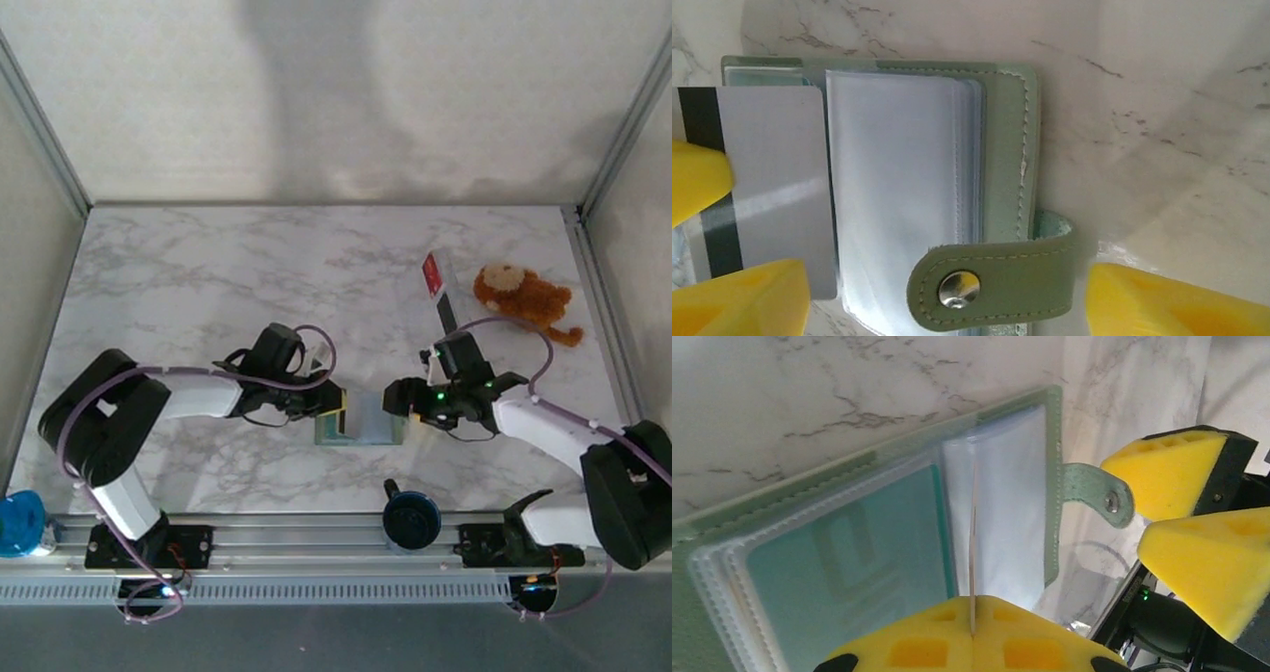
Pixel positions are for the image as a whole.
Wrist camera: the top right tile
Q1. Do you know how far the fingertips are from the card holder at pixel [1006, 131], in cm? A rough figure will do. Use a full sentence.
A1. Right now, the card holder at pixel [1006, 131] is 5 centimetres from the gripper tips.

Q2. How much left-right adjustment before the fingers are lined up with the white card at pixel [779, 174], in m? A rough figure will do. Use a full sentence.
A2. Lining my fingers up with the white card at pixel [779, 174] takes a sideways move of 0.06 metres to the left.

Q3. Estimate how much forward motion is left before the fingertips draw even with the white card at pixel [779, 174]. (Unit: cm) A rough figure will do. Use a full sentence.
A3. Only counting the approach direction, the white card at pixel [779, 174] is forward of the fingertip plane by 6 centimetres.

